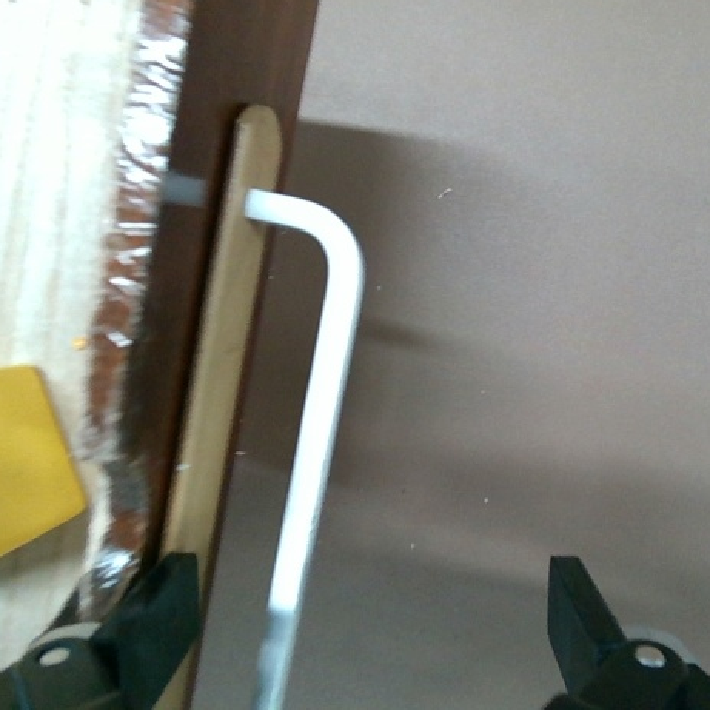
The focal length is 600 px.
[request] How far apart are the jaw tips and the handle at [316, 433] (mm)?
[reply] 46 mm
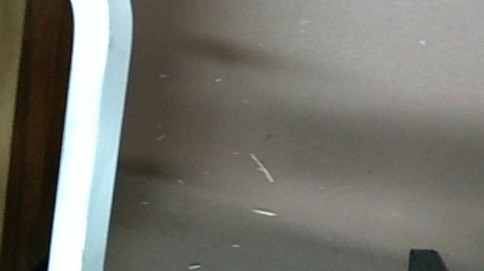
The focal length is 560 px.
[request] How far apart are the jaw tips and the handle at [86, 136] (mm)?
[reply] 76 mm
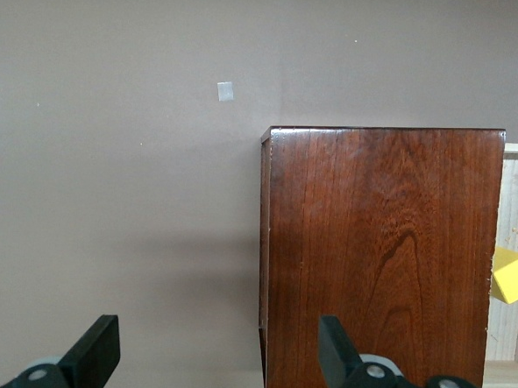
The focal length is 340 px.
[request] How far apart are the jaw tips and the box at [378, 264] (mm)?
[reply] 273 mm
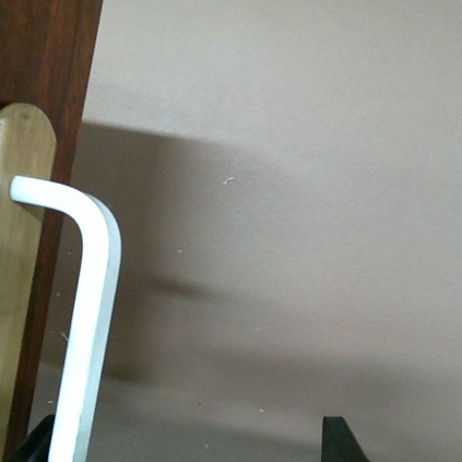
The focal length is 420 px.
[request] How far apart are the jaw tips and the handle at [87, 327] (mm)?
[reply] 72 mm
